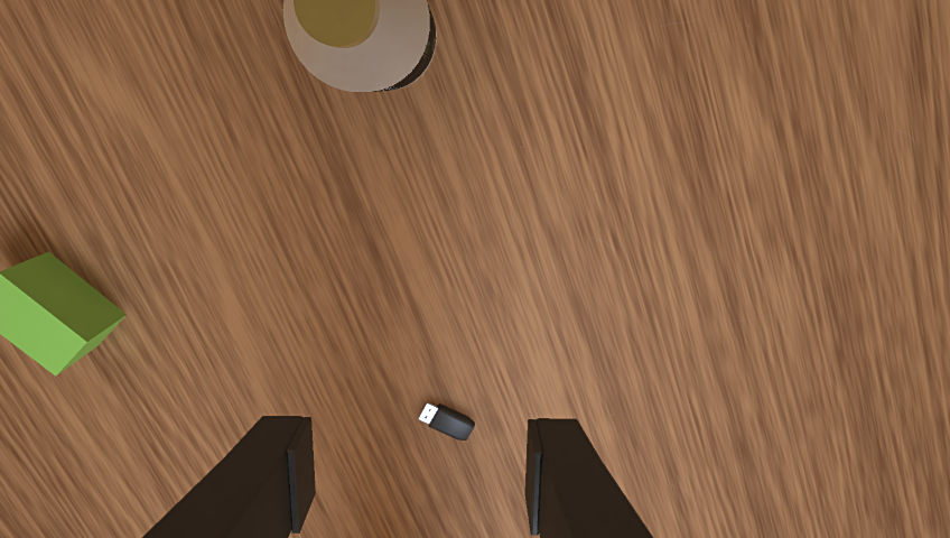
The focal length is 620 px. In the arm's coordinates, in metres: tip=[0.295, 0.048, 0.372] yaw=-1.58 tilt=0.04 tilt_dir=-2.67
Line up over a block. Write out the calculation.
Block: at (53, 312)
Spot straight below the gripper: (445, 207)
Error right in the picture ≈ -0.240 m
Error up in the picture ≈ -0.060 m
Picture right, in the arm's axes = (cos(yaw), sin(yaw)) = (cos(-1.58), sin(-1.58)) = (-0.009, -1.000)
Picture up, in the arm's axes = (-sin(yaw), cos(yaw)) = (1.000, -0.009)
Move = error right · picture right + error up · picture up = -0.240 · (-0.009, -1.000) + (-0.060) · (1.000, -0.009) = (-0.058, 0.241) m
New position = tip + move = (0.295, 0.048) + (-0.058, 0.241) = (0.237, 0.289) m
Distance to move = √((-0.058)² + 0.241²) = 0.248 m
Lined up before moving (within 0.02 m)? 0.248 ≥ 0.02, so no
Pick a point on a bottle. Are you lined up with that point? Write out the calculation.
Bottle: at (370, 56)
Spot straight below the gripper: (445, 207)
Error right in the picture ≈ -0.030 m
Error up in the picture ≈ 0.090 m
Picture right, in the arm's axes = (cos(yaw), sin(yaw)) = (cos(-1.58), sin(-1.58)) = (-0.009, -1.000)
Picture up, in the arm's axes = (-sin(yaw), cos(yaw)) = (1.000, -0.009)
Move = error right · picture right + error up · picture up = -0.030 · (-0.009, -1.000) + 0.090 · (1.000, -0.009) = (0.090, 0.029) m
New position = tip + move = (0.295, 0.048) + (0.090, 0.029) = (0.385, 0.077) m
Distance to move = √(0.090² + 0.029²) = 0.095 m
Lined up (within 0.02 m)? 0.095 ≥ 0.02, so no
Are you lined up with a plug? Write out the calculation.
Plug: at (447, 420)
Spot straight below the gripper: (445, 207)
Error right in the picture ≈ 0.002 m
Error up in the picture ≈ -0.155 m
Picture right, in the arm's axes = (cos(yaw), sin(yaw)) = (cos(-1.58), sin(-1.58)) = (-0.009, -1.000)
Picture up, in the arm's axes = (-sin(yaw), cos(yaw)) = (1.000, -0.009)
Move = error right · picture right + error up · picture up = 0.002 · (-0.009, -1.000) + (-0.155) · (1.000, -0.009) = (-0.155, -0.001) m
New position = tip + move = (0.295, 0.048) + (-0.155, -0.001) = (0.140, 0.047) m
Distance to move = √((-0.155)² + (-0.001)²) = 0.155 m
Lined up (within 0.02 m)? 0.155 ≥ 0.02, so no
